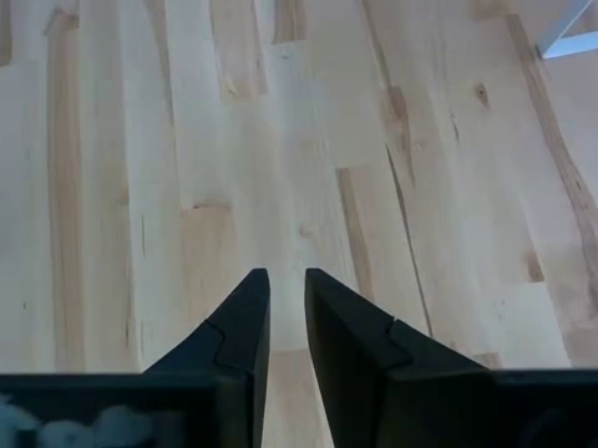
Depth of the spot at pixel x=87, y=284 from the viewer? 32.1cm
Depth of the spot at pixel x=97, y=254 from the viewer? 32.6cm
Depth of the spot at pixel x=415, y=275 from the viewer? 31.2cm
Depth of the spot at pixel x=181, y=407 from the viewer? 3.3cm
Depth of the spot at pixel x=596, y=177 from the viewer? 32.3cm
